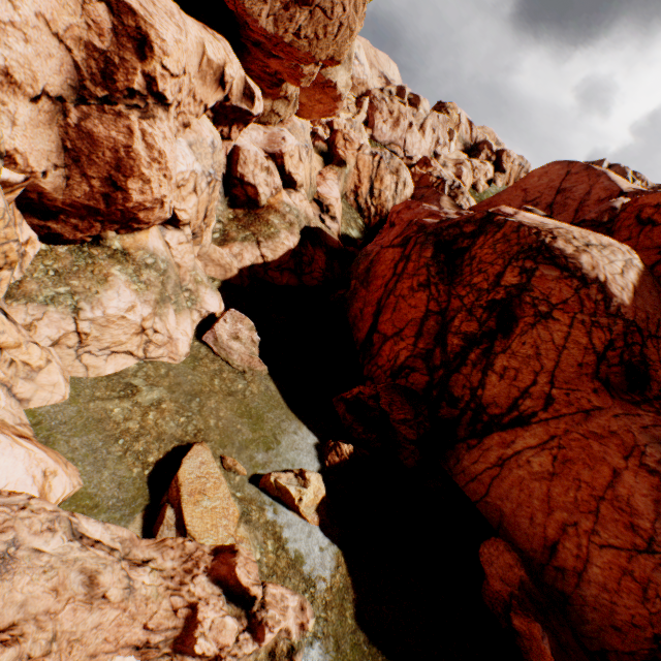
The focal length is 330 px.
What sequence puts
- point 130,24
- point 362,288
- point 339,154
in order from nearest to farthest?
point 130,24
point 362,288
point 339,154

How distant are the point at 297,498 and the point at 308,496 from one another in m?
0.42

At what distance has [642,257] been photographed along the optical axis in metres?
19.3

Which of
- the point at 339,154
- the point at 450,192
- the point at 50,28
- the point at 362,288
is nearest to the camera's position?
the point at 50,28

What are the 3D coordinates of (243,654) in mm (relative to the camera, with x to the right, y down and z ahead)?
(-1914, 7103, 7250)

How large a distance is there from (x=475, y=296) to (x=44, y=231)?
1705cm

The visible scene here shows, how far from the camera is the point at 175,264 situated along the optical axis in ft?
49.3

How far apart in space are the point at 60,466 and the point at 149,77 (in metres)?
11.1

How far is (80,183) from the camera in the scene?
9891 mm

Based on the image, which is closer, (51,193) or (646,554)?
(51,193)

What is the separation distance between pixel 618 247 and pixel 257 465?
61.1ft

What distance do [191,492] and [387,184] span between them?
38210mm

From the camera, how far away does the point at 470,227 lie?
1838 centimetres

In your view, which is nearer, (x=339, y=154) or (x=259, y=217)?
(x=259, y=217)

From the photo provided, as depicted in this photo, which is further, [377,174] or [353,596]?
[377,174]

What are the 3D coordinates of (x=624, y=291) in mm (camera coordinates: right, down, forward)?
(12280, -1619, 13812)

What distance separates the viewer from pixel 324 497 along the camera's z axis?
12.3m

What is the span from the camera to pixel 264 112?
2478 centimetres

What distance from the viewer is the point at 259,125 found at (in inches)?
1007

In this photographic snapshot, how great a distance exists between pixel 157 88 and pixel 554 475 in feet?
65.4

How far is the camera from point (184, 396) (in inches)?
513

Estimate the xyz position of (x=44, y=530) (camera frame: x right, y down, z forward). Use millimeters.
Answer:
(-5306, 3713, 6141)

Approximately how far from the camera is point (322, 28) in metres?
16.2
